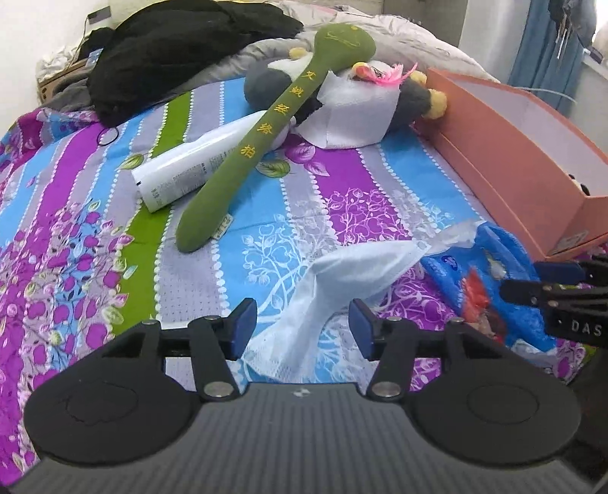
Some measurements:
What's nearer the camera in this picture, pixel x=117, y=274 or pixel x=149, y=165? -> pixel x=117, y=274
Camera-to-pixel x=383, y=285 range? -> roughly 21.4 cm
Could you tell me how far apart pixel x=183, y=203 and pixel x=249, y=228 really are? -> roughly 10.3 cm
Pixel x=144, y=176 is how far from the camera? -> roughly 28.1 cm
